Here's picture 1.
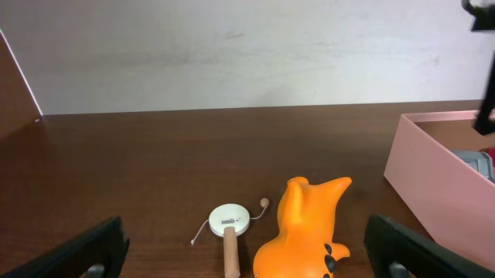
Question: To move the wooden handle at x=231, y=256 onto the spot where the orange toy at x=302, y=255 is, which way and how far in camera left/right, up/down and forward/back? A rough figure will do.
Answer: Right 6 centimetres, then up 2 centimetres, then back 5 centimetres

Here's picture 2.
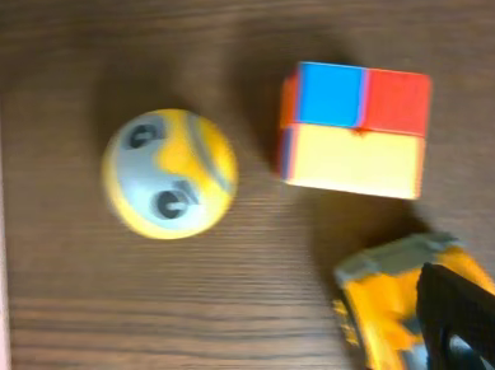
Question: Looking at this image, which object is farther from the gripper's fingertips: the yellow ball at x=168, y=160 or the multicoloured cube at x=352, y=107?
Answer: The multicoloured cube

